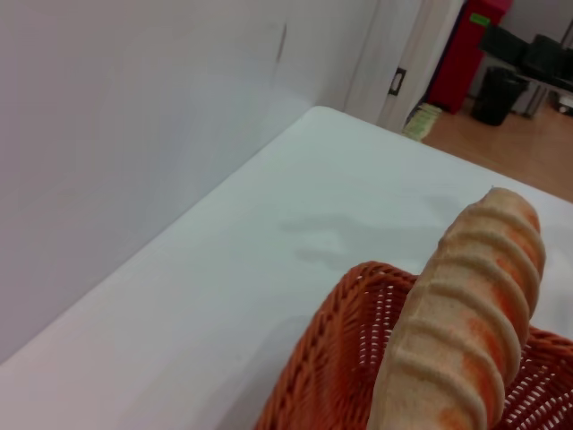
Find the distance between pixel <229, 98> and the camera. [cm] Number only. 52.9
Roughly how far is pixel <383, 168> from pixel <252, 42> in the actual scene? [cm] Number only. 26.1
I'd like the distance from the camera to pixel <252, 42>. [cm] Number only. 52.4
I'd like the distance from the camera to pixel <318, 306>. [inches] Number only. 19.0
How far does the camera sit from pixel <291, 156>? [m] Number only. 0.680
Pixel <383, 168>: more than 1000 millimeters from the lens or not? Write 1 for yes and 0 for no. 0
